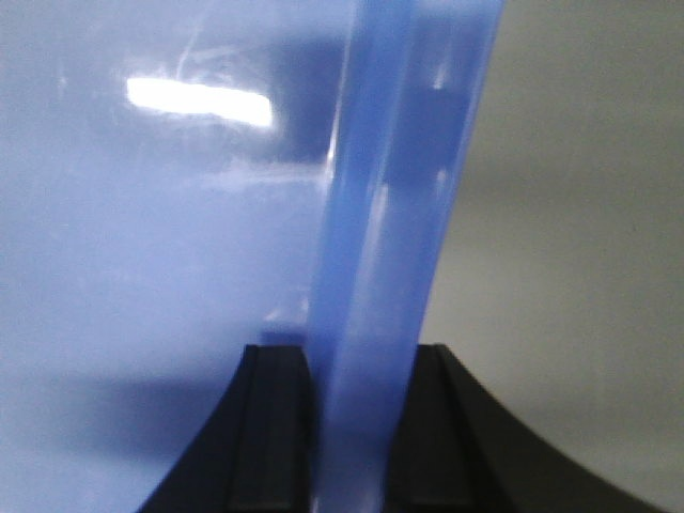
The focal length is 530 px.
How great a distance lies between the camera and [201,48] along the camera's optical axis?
12.0 centimetres

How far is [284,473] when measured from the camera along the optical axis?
7.1 centimetres

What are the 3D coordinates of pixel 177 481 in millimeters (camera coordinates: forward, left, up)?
(70, 21, -32)

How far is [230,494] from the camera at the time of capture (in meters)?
0.068

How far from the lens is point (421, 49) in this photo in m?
0.099

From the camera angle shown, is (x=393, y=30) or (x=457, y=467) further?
(x=393, y=30)

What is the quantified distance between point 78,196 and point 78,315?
0.094ft

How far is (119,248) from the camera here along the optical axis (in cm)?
12.4

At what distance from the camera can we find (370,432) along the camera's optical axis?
0.086m

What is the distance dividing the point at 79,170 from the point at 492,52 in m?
0.219

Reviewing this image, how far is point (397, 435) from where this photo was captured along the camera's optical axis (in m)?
0.082

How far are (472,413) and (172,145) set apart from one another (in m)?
0.085

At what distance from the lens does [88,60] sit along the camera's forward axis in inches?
4.64

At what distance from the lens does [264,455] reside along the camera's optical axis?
0.245 ft

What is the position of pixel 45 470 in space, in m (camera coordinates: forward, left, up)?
(0.136, 0.076, -0.059)

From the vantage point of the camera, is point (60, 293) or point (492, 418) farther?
point (60, 293)

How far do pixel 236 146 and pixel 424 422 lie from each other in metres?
0.074

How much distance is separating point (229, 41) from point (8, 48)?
0.161 feet

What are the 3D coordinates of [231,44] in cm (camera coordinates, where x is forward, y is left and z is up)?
(12.1, 2.5, 4.4)

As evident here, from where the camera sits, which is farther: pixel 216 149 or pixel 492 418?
pixel 216 149
